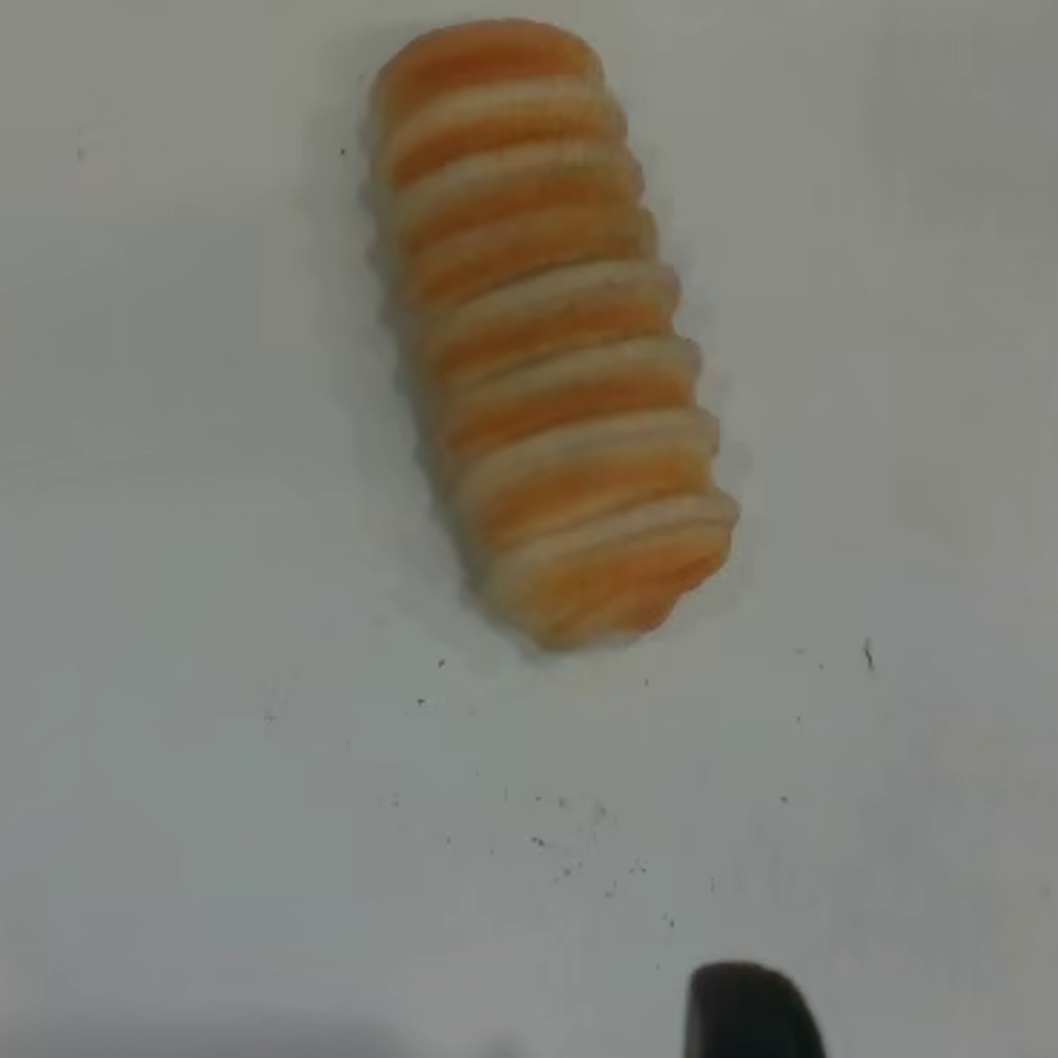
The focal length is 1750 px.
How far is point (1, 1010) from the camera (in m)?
0.381
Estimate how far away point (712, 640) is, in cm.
41.8
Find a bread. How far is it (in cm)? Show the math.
Location: (574, 442)
Edges: (413, 362), (677, 296)
Size in pixels = √((677 − 413)² + (362 − 296)²) = 272 px
Actual size ≈ 6.2 cm
Distance = focal length × actual size ÷ size in pixels = 1750 × 6.2 ÷ 272 = 39.9 cm
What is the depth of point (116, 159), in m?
0.425
